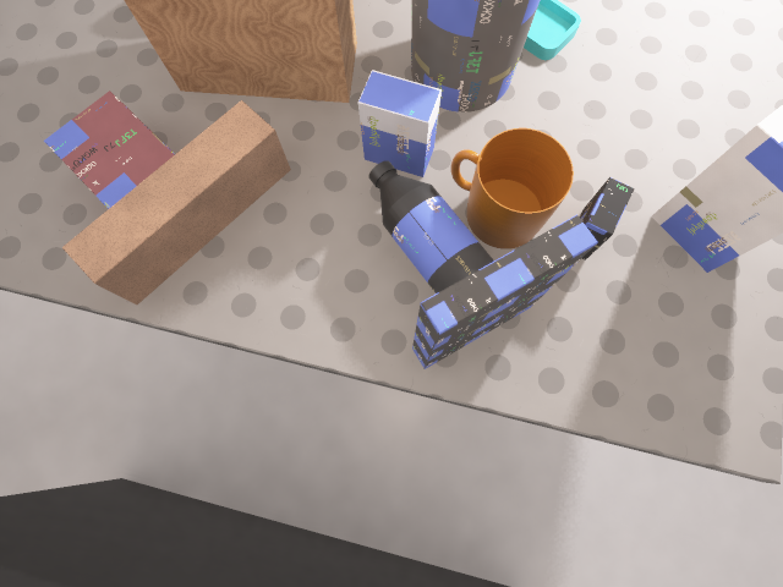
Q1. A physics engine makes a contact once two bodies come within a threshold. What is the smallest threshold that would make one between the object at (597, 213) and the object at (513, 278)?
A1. 3 in

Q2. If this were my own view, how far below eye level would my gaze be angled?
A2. 74 deg

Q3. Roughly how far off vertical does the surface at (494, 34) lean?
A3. 1 deg

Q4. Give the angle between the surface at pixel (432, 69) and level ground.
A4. 89 deg

